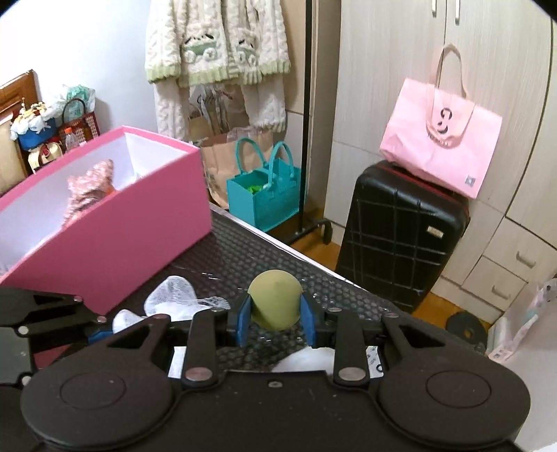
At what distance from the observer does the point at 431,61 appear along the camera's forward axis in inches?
20.34

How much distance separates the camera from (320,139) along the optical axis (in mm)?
1049

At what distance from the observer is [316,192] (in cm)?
114.1

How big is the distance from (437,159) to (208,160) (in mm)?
888

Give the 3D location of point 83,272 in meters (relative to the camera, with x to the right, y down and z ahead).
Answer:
(-0.170, 0.028, 0.183)

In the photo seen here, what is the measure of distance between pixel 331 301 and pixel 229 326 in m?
0.16

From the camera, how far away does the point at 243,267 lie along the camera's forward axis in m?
0.27

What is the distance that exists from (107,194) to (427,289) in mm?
866

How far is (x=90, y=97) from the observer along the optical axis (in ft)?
2.88

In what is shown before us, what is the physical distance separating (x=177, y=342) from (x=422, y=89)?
0.81 meters

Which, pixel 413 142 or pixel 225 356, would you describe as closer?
pixel 225 356

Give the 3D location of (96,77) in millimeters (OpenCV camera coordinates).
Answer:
(-930, -861, 899)

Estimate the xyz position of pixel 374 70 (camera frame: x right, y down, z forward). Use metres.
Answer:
(0.322, -0.554, 0.658)

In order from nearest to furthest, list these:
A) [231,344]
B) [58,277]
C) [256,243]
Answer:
[231,344]
[58,277]
[256,243]

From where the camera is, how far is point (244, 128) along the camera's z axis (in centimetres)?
110.5

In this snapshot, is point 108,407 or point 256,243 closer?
point 108,407

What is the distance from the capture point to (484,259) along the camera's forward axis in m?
0.73

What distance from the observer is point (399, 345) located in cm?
6.6

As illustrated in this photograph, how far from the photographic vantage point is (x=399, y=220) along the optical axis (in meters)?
0.67

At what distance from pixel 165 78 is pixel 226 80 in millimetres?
233

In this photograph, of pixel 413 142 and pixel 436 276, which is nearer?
pixel 413 142

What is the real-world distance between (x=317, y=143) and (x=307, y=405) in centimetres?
111.8

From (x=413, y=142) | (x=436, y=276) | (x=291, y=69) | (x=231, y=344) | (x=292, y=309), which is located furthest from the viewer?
(x=291, y=69)
